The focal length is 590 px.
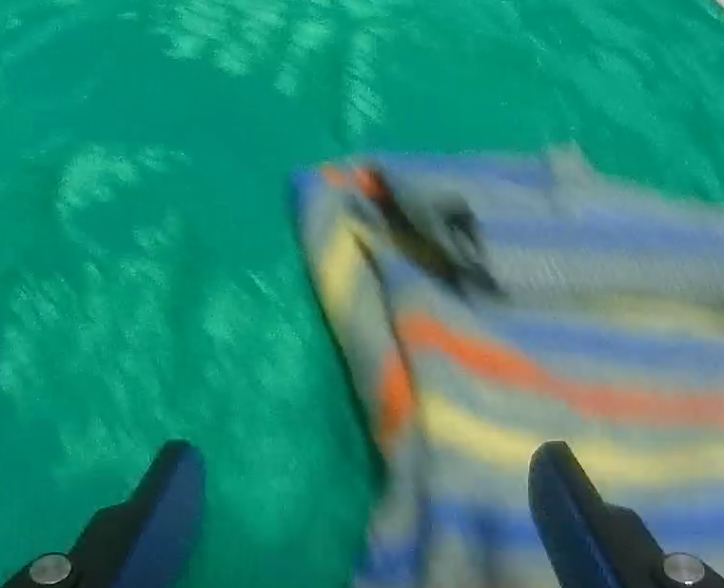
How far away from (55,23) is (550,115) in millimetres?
269

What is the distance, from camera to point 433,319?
185 millimetres

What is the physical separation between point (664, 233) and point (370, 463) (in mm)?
202

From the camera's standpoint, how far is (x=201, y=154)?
0.709ft

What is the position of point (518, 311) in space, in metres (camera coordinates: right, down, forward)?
(0.056, 0.006, 0.206)

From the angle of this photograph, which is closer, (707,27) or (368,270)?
(368,270)

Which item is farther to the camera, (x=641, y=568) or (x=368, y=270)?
(x=368, y=270)

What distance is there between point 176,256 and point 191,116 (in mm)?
75

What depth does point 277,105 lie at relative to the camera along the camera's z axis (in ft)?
0.812

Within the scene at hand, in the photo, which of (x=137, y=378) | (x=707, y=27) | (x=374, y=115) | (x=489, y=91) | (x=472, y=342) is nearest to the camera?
(x=137, y=378)

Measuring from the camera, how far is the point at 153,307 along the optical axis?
0.172 m

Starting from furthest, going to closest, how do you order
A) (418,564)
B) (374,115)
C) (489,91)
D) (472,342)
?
1. (489,91)
2. (374,115)
3. (472,342)
4. (418,564)

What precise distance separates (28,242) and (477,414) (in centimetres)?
15.3

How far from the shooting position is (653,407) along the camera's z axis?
195mm

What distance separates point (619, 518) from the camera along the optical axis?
8.6 cm

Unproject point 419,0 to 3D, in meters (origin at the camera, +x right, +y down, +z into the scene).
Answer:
(0.038, -0.195, 0.356)

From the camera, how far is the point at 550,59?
0.355 metres

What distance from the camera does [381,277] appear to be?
193mm

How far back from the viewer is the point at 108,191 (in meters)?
0.193

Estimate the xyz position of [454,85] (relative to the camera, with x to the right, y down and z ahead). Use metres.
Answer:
(0.049, -0.112, 0.299)

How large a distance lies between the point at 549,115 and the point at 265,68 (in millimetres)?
157

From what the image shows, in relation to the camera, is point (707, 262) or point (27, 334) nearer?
point (27, 334)

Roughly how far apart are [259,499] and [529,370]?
9.6 centimetres
